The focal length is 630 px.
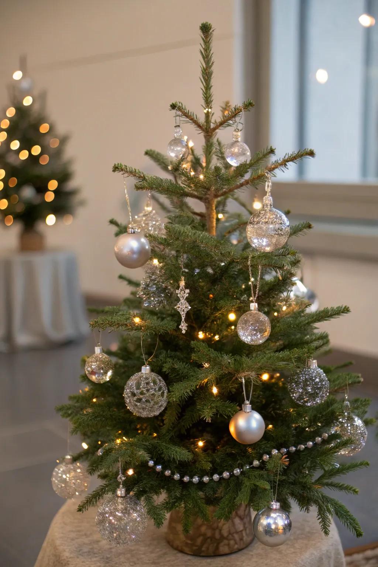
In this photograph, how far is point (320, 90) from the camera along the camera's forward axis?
4.38 meters

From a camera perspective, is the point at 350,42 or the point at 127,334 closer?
the point at 127,334

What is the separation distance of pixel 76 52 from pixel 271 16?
2.20 metres

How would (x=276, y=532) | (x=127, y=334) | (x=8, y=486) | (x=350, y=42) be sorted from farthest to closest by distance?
(x=350, y=42) > (x=8, y=486) > (x=127, y=334) > (x=276, y=532)

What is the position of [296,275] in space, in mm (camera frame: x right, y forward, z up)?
(247, 1454, 19)

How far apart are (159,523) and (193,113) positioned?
814 mm

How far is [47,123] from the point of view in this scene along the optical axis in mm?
5172

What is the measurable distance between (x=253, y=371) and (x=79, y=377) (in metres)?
0.47

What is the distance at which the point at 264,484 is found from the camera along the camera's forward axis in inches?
45.1

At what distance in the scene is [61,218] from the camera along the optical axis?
207 inches

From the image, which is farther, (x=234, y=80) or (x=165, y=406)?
(x=234, y=80)

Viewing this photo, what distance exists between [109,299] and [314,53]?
283 cm

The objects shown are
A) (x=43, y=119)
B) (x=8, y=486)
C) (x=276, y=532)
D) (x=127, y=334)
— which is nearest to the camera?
(x=276, y=532)

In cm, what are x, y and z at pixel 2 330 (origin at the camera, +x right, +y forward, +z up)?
(-145, 490, -36)

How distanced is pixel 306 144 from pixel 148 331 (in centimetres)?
365

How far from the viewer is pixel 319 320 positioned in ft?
4.21

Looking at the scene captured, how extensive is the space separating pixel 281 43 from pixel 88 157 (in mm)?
2253

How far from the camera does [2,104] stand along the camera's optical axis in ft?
22.7

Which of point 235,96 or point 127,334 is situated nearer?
point 127,334

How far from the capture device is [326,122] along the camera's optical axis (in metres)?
4.36

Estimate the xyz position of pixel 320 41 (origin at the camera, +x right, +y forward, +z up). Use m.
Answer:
(0.90, 4.33, 1.66)

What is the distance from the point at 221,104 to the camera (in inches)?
187

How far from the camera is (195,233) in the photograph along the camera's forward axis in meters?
1.16
